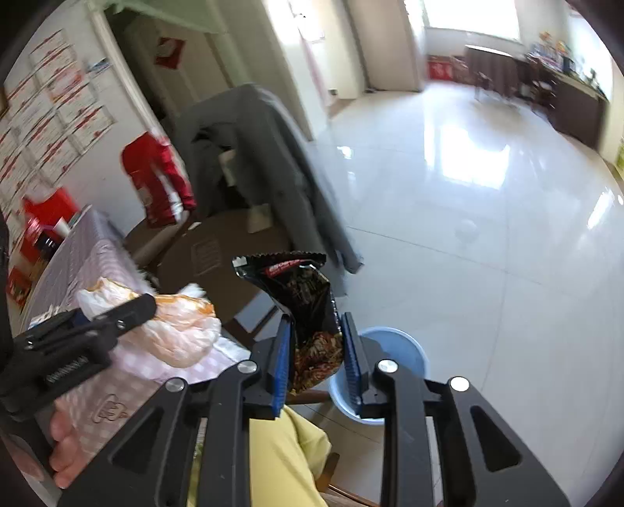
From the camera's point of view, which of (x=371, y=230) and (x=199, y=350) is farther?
(x=371, y=230)

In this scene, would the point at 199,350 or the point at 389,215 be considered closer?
the point at 199,350

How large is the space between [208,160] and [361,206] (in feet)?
2.704

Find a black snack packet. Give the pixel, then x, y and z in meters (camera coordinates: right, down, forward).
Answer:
[304, 304], at (-0.005, 0.021, 0.115)

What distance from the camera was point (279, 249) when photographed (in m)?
0.620

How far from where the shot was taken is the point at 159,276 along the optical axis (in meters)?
0.672

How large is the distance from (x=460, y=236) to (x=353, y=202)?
0.593 m

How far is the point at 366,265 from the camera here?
100.9 cm

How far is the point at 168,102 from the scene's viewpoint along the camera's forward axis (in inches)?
66.46

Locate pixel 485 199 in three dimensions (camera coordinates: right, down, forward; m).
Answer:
(0.935, -0.338, 1.035)

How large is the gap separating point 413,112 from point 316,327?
2.502 metres

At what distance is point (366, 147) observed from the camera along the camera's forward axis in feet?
5.301

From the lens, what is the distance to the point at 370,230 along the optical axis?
112.2cm

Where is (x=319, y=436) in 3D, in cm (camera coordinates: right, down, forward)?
(1.0, 30.2, 33.3)

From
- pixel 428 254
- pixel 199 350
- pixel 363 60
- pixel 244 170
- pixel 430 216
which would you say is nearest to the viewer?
pixel 199 350

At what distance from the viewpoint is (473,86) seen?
7.167ft

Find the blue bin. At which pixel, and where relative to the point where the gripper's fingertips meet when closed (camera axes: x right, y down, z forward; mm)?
[393, 350], offset (212, 203, 459)

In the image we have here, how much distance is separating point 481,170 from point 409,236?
31.10 inches

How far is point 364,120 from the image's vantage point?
6.395 ft
